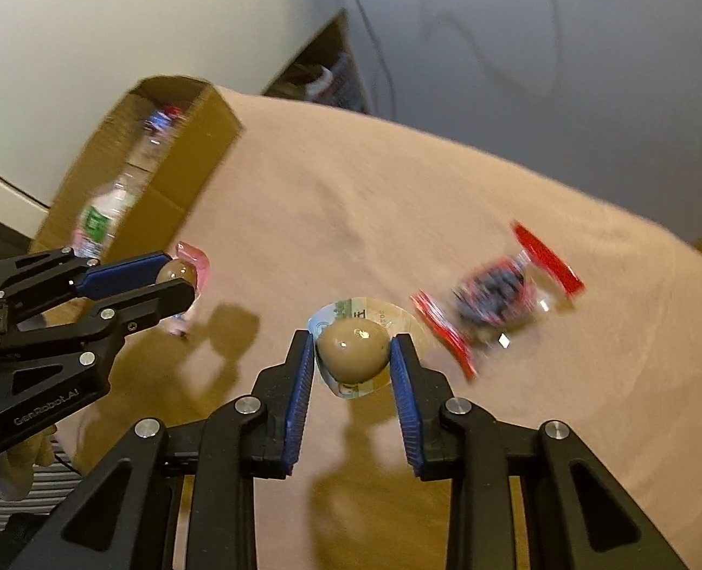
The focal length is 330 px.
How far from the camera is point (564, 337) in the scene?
171mm

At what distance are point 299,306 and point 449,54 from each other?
58.8cm

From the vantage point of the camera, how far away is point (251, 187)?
25.9 cm

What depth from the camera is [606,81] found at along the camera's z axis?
348 mm

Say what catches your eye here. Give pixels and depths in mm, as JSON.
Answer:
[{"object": "plastic bottle", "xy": [102, 218], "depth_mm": 245}]

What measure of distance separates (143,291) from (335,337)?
0.099 metres

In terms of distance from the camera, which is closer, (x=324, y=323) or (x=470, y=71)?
(x=324, y=323)

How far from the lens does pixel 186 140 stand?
0.751 feet

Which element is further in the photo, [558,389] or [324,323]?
[558,389]

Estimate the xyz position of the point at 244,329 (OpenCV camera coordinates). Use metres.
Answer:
(-0.075, 0.032, 0.227)

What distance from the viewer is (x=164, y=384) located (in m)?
0.232

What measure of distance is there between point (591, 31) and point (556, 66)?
10.9 centimetres

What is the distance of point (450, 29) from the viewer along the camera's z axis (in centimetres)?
45.2

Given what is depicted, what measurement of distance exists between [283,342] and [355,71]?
729 mm

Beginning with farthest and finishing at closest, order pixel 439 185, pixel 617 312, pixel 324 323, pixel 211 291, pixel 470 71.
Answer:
pixel 470 71 → pixel 211 291 → pixel 439 185 → pixel 617 312 → pixel 324 323

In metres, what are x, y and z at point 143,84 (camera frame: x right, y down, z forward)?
(-0.243, -0.227, 0.280)

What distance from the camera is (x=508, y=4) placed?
13.28 inches

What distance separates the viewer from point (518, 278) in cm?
16.8
